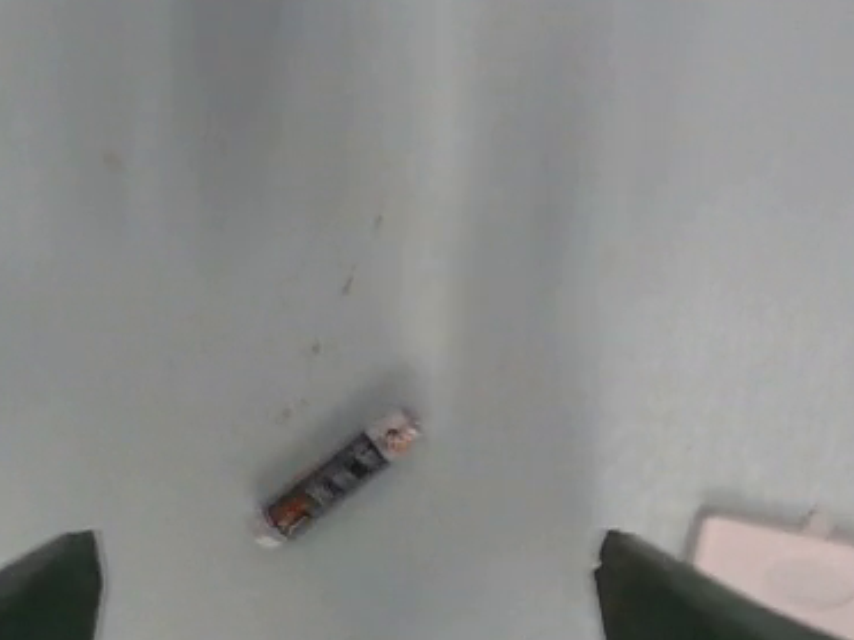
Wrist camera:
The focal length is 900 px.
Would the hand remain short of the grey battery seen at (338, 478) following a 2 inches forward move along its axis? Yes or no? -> No
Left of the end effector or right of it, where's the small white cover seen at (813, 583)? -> Right
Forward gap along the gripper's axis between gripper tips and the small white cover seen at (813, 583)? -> About 0.017 metres
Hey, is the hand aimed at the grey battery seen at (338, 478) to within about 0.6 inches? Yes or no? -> No
